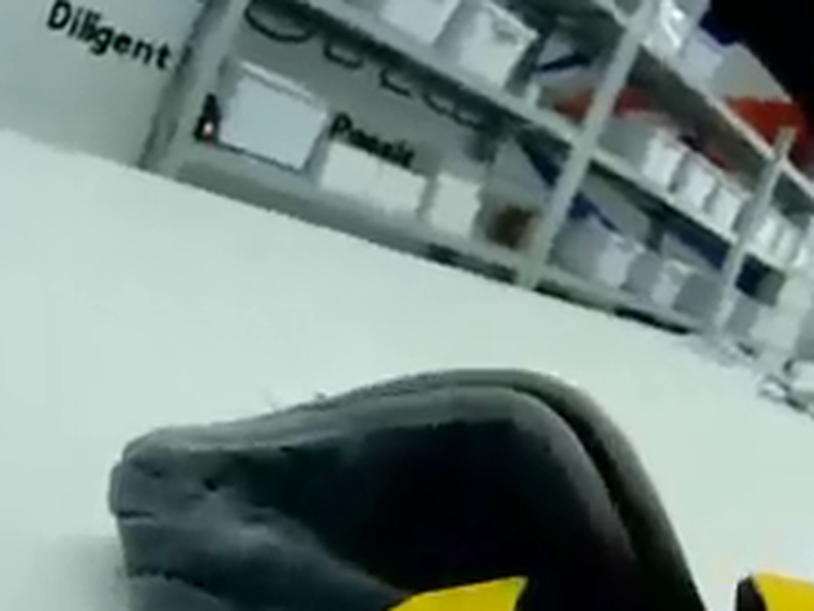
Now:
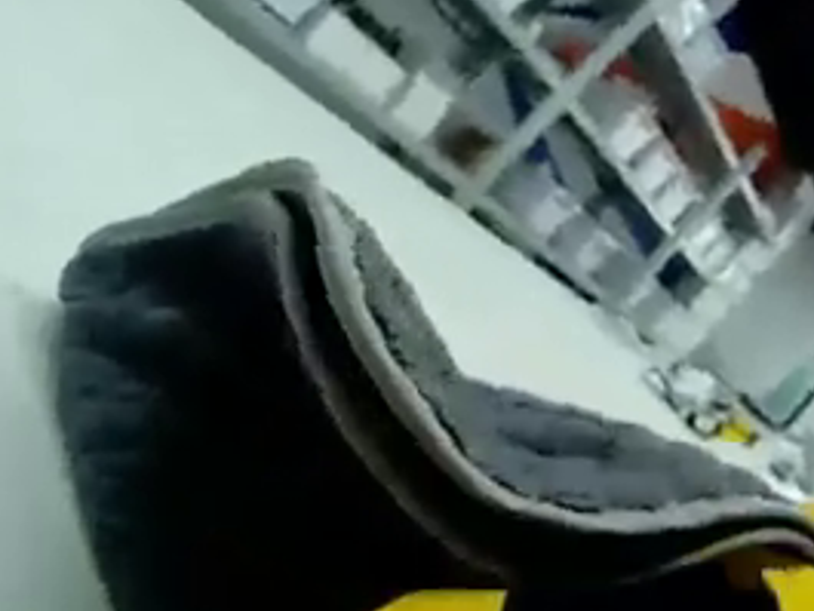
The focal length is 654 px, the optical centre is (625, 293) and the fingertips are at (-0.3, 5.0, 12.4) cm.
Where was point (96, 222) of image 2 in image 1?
[141, 430]
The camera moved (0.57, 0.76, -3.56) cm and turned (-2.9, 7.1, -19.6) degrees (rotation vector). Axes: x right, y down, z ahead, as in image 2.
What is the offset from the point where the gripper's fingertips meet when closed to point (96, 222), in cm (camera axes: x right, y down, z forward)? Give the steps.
Match in image 1: (141, 430)
Lens distortion: too large to triangulate
Estimated depth ≈ 20.0 cm
Right of the camera ≈ -21.5 cm
Down from the camera ≈ -2.9 cm
From the fingertips = (right, down, depth) − fingertips = (-21.5, -2.9, 20.0) − (-0.3, 5.0, 12.4) = (-21.2, -7.9, 7.6) cm
Between the fingers? no
